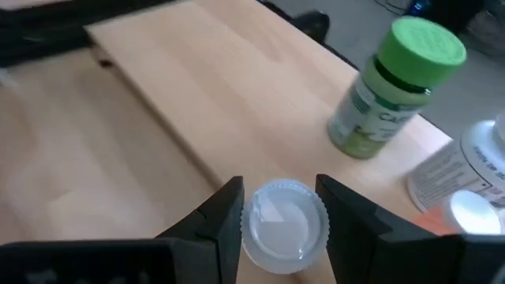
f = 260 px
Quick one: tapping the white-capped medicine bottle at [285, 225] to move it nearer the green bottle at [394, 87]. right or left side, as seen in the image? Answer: Left.
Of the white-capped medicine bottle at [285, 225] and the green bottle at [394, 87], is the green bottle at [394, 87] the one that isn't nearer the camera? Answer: Yes.
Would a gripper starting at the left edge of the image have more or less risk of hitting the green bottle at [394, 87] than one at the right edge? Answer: Less.
